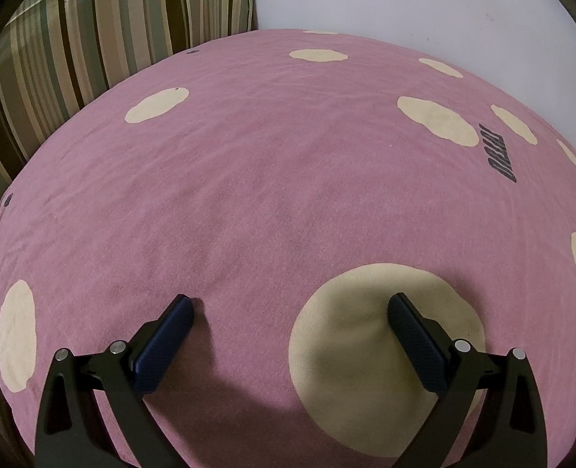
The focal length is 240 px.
Depth of pixel (x=233, y=397) from the viewer (mm)? Answer in JSON. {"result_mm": 79}
How far is the flat pink spotted cloth at (x=272, y=176) from me, looking through this camera (mm)? Answer in JSON. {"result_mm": 151}
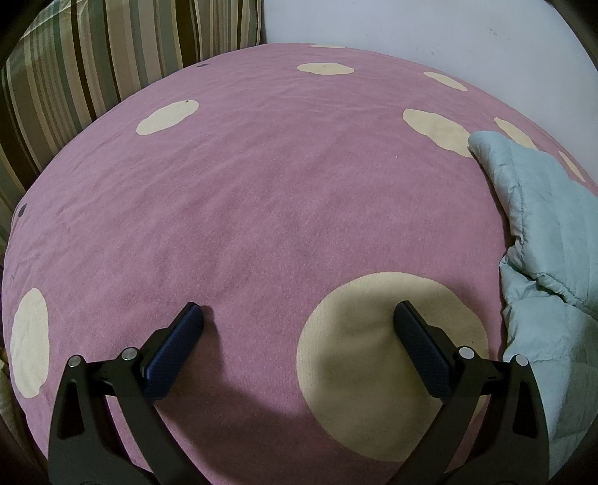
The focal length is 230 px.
Depth of pixel (x=422, y=157) from the viewer (mm)? Answer in JSON. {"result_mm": 171}
How far is the pink spotted bedcover at (x=262, y=194) from me, looking through this camera (mm)? Answer in JSON. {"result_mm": 147}
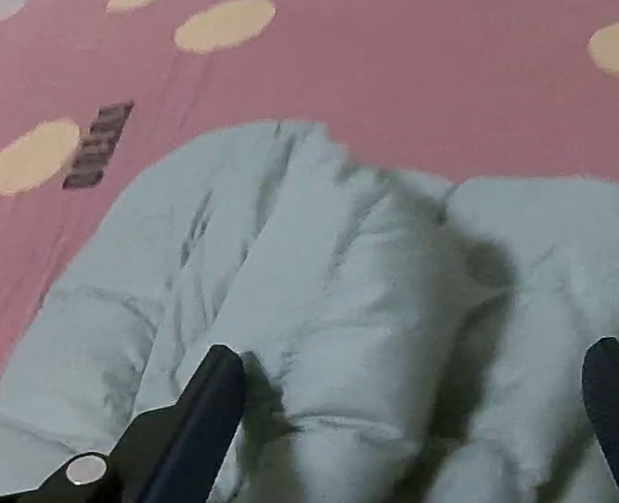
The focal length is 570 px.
Depth of pixel (x=469, y=199) from the viewer (mm)? Answer in JSON. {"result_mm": 193}
How far is pixel (x=401, y=32) from me, looking through this camera (mm)? Answer in JSON. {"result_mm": 451}
